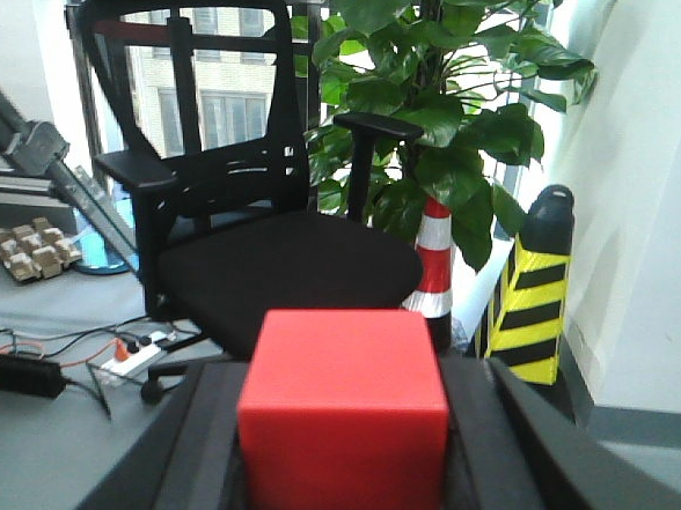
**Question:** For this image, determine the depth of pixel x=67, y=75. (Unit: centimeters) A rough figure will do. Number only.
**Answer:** 206

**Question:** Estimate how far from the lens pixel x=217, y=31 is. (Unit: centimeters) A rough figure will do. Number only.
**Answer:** 144

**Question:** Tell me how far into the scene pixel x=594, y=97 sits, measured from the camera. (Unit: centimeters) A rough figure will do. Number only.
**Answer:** 147

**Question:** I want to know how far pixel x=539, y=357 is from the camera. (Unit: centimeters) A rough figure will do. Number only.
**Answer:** 135

